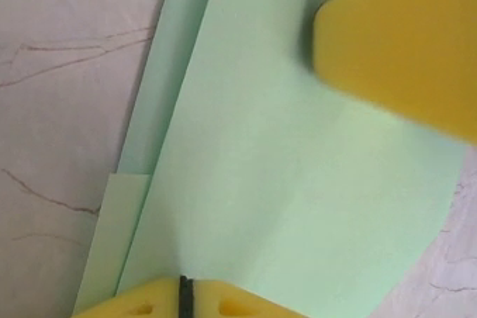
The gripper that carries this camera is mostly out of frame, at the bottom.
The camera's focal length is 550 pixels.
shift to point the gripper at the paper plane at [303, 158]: 0.023 meters right; 0.014 meters up
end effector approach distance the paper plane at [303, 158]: 0.026 meters
